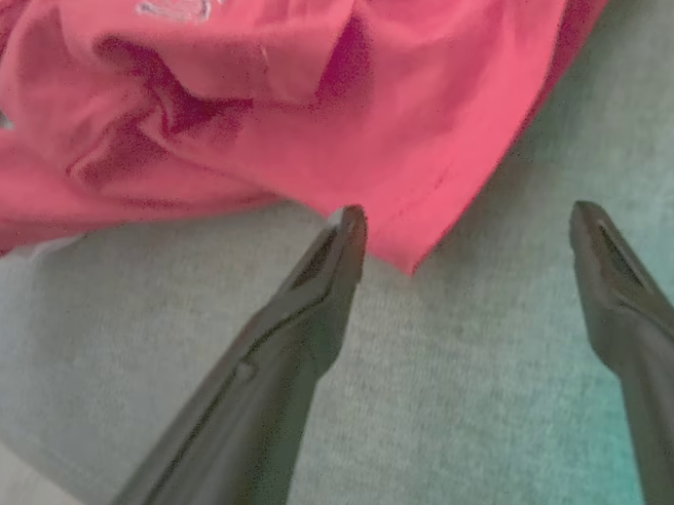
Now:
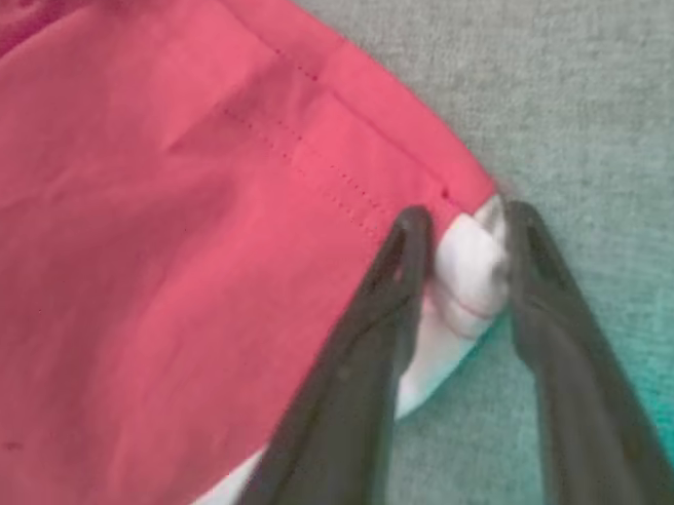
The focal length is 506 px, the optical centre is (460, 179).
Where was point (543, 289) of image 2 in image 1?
on the gripper
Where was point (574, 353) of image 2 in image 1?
on the gripper
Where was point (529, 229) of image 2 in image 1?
on the gripper
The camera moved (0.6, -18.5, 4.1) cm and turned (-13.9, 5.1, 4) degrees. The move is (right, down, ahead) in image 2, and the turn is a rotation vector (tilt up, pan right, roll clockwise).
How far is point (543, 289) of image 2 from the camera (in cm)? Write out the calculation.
Match in image 1: it moves with the camera, so can't triangulate
Depth by eye ≈ 7.4 cm
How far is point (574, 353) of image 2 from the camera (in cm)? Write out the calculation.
Match in image 1: it moves with the camera, so can't triangulate
Depth by eye ≈ 6.4 cm
